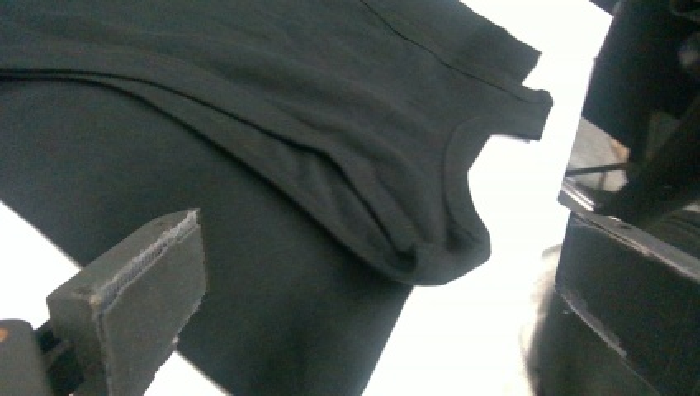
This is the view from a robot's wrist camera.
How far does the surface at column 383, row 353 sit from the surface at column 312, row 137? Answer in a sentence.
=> Going straight from the surface at column 312, row 137 to the surface at column 383, row 353 covers 0.114 meters.
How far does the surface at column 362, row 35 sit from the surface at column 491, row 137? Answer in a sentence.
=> Going straight from the surface at column 491, row 137 to the surface at column 362, row 35 covers 0.118 meters.
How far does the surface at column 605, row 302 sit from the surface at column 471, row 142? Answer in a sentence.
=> Going straight from the surface at column 471, row 142 to the surface at column 605, row 302 covers 0.174 meters.
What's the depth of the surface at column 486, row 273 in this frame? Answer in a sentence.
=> From where the picture was taken, the surface at column 486, row 273 is about 0.193 meters away.
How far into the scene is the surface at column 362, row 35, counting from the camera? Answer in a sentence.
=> The surface at column 362, row 35 is at a depth of 0.259 meters.
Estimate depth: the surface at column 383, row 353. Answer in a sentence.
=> The camera sees the surface at column 383, row 353 at a depth of 0.155 meters.
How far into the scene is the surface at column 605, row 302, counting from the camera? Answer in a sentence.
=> Measured from the camera, the surface at column 605, row 302 is 0.074 meters away.
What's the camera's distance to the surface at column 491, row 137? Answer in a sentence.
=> The image puts the surface at column 491, row 137 at a depth of 0.252 meters.
